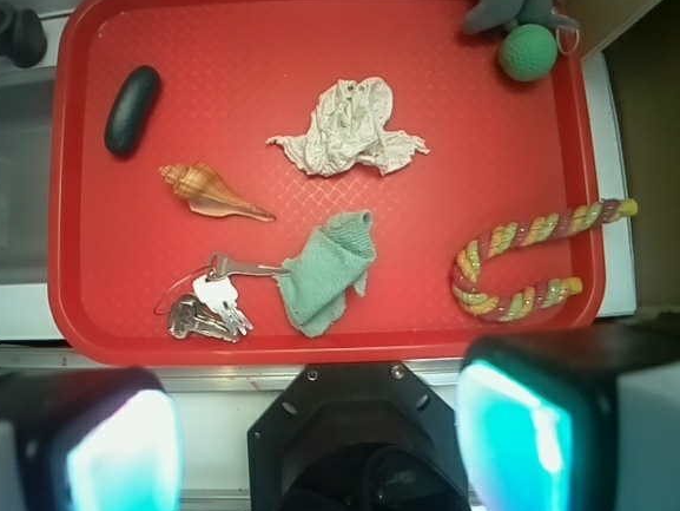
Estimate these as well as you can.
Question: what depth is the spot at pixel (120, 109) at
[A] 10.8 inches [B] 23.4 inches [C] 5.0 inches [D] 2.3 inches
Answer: A

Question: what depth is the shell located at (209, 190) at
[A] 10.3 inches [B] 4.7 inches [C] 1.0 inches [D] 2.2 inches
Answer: A

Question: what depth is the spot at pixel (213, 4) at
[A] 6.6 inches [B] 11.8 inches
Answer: B

